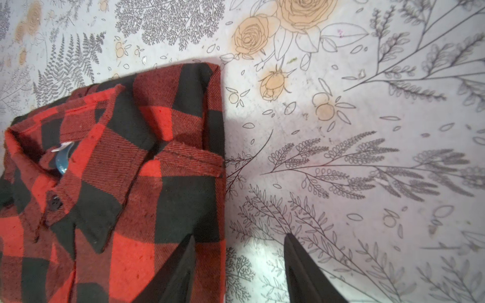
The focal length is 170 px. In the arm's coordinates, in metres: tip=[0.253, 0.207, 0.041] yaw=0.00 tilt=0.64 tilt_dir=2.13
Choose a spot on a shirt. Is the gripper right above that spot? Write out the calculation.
Shirt: at (95, 225)
Spot straight below the gripper: (253, 225)
Gap right in the image ≈ -0.096 m
Gap up in the image ≈ 0.003 m
Image right, in the arm's axes = (cos(yaw), sin(yaw)) = (cos(0.00), sin(0.00)) = (1.000, 0.000)
Image up, in the arm's axes = (-sin(yaw), cos(yaw)) = (0.000, 1.000)
Move = gap right × image right + gap up × image up = -0.096 × (1.000, 0.000) + 0.003 × (0.000, 1.000) = (-0.096, 0.003) m
Target = tip + move = (0.253, 0.207) + (-0.096, 0.003) = (0.157, 0.210) m
Length of the move = √((-0.096)² + 0.003²) = 0.096 m
Lined up (within 0.02 m)? 0.096 ≥ 0.02, so no
